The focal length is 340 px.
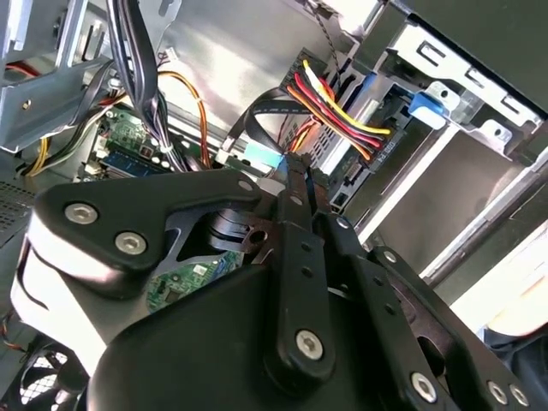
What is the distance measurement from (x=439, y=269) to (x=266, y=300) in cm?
14.8

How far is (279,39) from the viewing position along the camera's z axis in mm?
282

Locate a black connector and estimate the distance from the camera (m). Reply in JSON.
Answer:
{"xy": [385, 144], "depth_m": 0.158}

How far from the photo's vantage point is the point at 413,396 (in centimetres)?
6.1

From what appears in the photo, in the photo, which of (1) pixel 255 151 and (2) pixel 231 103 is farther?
(2) pixel 231 103

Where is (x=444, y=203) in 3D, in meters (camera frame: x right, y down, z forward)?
(0.117, 0.000, 0.230)

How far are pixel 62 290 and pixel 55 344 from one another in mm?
326

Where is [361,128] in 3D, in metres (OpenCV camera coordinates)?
(0.042, -0.036, 0.160)

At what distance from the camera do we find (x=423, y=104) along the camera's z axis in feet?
0.497

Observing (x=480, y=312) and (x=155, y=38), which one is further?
(x=480, y=312)

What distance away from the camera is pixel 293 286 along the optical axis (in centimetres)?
7.6

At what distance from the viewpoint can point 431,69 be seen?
13.7 centimetres

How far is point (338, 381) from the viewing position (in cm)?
6.7

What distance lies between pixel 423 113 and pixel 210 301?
0.130 m

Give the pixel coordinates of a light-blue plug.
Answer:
(261, 159)

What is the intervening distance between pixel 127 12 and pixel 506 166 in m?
0.213

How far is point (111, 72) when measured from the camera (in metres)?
0.246

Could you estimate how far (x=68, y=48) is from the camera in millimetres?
182

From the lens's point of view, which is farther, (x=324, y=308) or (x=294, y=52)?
(x=294, y=52)

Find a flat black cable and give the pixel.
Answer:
[267, 106]
